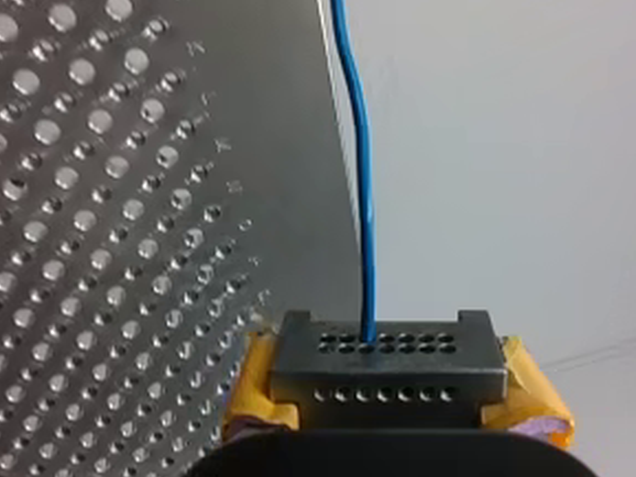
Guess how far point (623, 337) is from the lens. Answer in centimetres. 131.4 centimetres
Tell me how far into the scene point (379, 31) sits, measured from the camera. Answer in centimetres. 88.4 centimetres
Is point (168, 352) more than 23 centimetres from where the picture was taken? Yes
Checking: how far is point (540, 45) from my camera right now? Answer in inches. 37.4 inches
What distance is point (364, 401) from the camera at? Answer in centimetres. 11.5 centimetres
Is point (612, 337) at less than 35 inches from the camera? No
